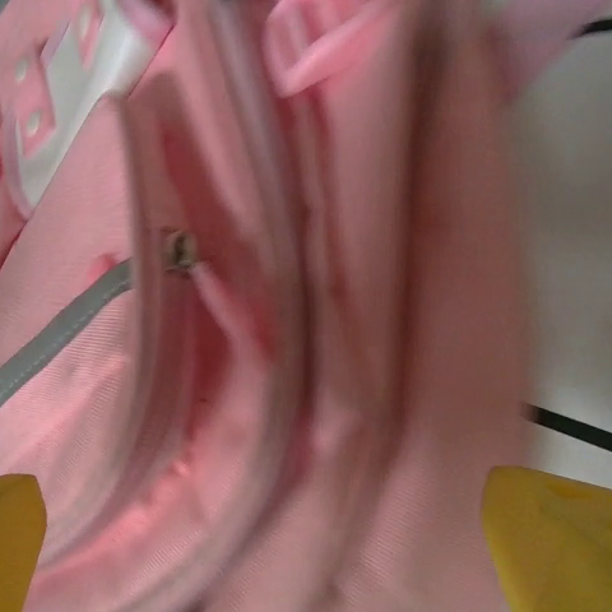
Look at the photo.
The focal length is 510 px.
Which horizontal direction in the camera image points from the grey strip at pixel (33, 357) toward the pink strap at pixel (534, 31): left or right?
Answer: right
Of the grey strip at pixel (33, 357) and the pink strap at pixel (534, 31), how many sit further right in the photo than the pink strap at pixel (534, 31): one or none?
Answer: none
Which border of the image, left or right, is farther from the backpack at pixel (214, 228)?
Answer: right
